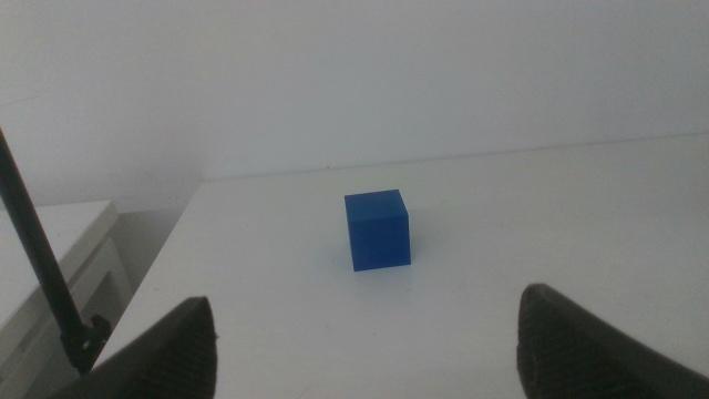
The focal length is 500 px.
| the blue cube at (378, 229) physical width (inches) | 2.0 |
